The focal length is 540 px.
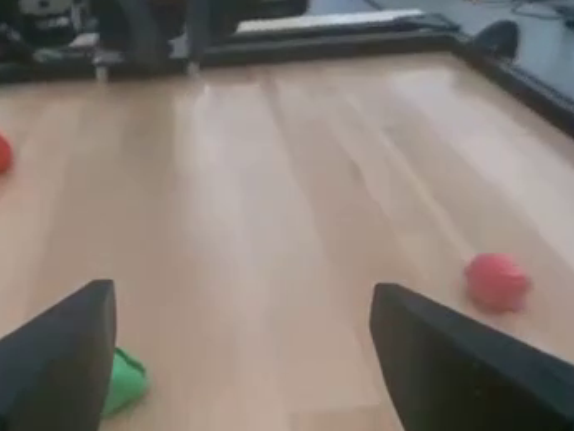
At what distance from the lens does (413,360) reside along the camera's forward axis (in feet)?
0.310

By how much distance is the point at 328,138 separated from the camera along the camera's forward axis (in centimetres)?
50.7

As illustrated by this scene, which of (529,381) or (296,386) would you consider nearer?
(529,381)

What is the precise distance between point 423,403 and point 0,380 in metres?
0.066

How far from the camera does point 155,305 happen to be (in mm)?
315

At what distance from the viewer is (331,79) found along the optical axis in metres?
0.636

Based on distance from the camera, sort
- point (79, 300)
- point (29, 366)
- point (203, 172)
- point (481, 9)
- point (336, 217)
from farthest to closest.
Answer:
point (481, 9) > point (203, 172) > point (336, 217) > point (79, 300) > point (29, 366)

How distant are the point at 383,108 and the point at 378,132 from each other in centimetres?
5.5

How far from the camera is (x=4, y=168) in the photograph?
439 mm

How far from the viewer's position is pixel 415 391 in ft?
0.309

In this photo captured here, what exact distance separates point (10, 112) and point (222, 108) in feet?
0.761

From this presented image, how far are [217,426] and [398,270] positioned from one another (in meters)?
0.159

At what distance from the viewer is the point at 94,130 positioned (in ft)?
1.683

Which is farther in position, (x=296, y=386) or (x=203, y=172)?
(x=203, y=172)

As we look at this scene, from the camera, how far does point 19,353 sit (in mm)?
67

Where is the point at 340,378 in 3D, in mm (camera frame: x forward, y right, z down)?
(279, 26, 82)

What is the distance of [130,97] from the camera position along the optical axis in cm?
59.0

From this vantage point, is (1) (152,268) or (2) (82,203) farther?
(2) (82,203)

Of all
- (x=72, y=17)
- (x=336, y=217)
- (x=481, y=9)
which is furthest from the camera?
(x=481, y=9)

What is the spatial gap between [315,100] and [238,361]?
1.188ft

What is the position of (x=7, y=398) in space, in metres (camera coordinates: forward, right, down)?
(0.056, -0.032, 0.021)

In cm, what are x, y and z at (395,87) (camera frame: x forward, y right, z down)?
(61.5, 11.3, -13.8)

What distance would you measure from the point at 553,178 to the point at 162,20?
32.0 cm
